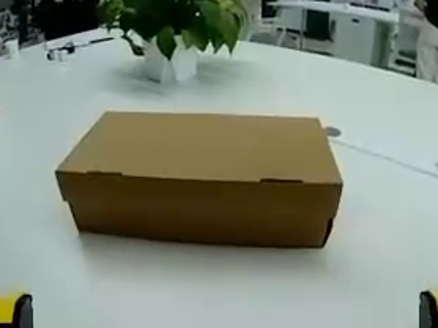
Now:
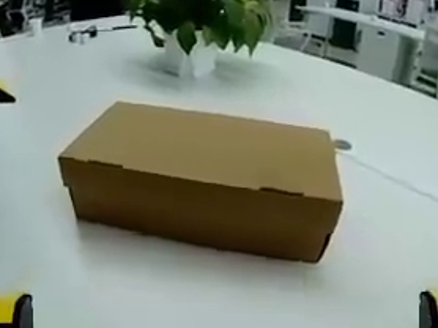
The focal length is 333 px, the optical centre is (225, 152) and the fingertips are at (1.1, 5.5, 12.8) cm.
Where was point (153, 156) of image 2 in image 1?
[149, 161]
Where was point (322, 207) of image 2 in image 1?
[323, 192]
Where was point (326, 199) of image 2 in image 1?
[326, 184]
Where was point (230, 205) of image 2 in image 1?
[231, 201]
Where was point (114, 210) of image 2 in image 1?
[115, 219]
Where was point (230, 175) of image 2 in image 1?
[228, 171]
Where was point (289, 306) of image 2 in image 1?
[299, 294]
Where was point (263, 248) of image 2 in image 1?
[267, 239]
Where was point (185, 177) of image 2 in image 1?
[184, 177]
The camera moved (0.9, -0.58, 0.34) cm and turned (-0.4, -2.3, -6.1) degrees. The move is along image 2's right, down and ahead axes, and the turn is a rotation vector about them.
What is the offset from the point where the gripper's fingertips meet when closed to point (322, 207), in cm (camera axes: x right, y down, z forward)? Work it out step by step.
Same point in image 1: (323, 192)
Lens distortion: too large to triangulate
Depth by eye ~ 30.0 cm
Right of the camera ~ 9.1 cm
Down from the camera ~ 5.2 cm
From the fingertips = (right, down, depth) - fingertips = (9.1, 5.2, 30.0) - (1.1, 5.5, 12.8) = (8.0, -0.3, 17.2) cm
Between the fingers? no
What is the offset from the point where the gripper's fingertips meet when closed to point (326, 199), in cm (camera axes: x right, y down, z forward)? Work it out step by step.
Same point in image 1: (326, 184)
Lens distortion: too large to triangulate
Depth by eye ~ 29.5 cm
Right of the camera ~ 9.4 cm
Down from the camera ~ 4.4 cm
From the fingertips = (right, down, depth) - fingertips = (9.4, 4.4, 29.5) - (1.1, 5.5, 12.8) = (8.3, -1.1, 16.7) cm
Between the fingers? no
